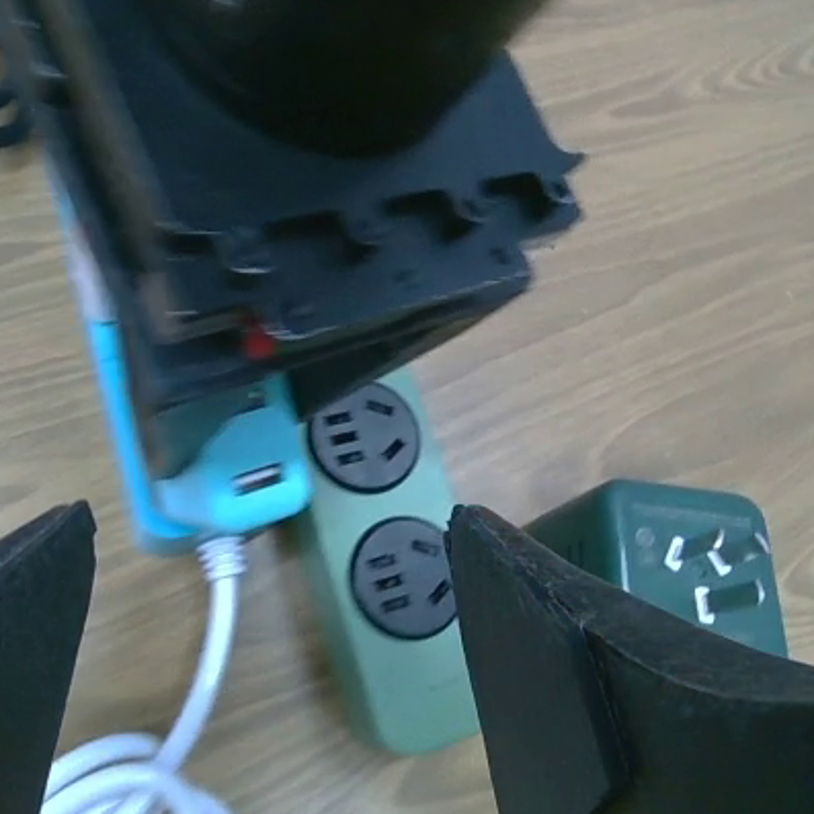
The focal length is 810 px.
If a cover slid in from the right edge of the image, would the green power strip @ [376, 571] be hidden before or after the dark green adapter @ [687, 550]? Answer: after
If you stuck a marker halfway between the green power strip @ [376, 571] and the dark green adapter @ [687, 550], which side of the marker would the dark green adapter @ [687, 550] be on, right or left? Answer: right
